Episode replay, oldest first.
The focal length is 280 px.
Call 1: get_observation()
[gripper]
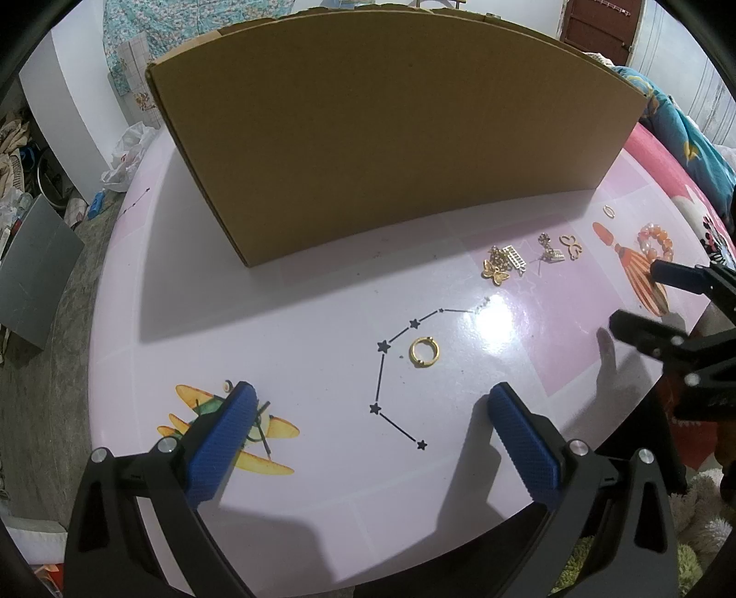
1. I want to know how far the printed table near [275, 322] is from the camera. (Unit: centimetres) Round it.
13
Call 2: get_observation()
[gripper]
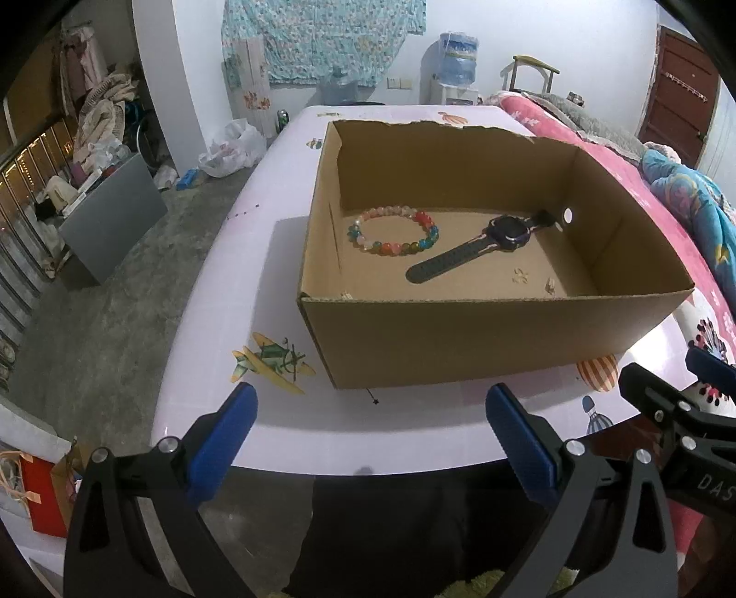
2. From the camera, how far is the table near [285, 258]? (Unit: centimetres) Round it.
28
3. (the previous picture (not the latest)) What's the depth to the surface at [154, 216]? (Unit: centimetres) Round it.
16
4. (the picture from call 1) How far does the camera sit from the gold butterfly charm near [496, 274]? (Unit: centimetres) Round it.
14
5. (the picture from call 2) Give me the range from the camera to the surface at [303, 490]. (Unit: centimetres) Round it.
52
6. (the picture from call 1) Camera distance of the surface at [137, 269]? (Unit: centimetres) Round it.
14
